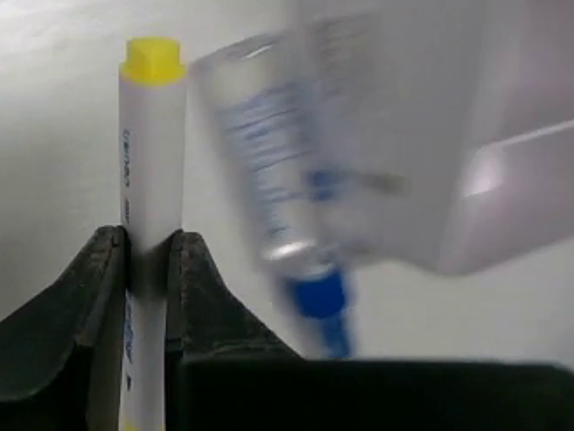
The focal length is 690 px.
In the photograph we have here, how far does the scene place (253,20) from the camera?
0.856 ft

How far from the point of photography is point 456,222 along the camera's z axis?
0.217 m

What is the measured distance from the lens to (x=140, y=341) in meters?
0.144

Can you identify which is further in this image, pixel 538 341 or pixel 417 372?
pixel 538 341

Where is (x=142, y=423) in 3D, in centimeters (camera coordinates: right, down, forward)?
(-3.3, 4.7, 15.6)

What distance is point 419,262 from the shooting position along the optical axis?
9.39 inches

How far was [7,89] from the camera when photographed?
0.221 m

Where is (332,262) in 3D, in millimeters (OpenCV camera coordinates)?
(16, 17, 266)

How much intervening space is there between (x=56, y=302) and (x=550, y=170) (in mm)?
250

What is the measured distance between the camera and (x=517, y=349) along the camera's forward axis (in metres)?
0.355

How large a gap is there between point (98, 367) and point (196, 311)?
0.067ft

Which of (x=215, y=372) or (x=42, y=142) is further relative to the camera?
(x=42, y=142)

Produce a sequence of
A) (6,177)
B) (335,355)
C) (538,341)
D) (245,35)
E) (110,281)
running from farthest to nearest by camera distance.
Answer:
(538,341), (335,355), (245,35), (6,177), (110,281)

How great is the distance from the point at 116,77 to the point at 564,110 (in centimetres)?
15.7

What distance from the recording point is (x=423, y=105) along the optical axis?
0.213 meters

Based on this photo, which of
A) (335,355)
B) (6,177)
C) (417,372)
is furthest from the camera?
(335,355)

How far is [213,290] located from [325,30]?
16.5cm

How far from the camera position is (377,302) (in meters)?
0.311

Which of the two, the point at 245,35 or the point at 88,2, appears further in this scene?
the point at 245,35

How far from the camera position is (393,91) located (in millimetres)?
224

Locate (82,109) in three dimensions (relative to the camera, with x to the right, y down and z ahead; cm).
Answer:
(-7.2, -3.8, 23.5)

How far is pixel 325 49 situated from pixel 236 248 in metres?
0.084

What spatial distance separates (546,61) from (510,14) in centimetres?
12.0
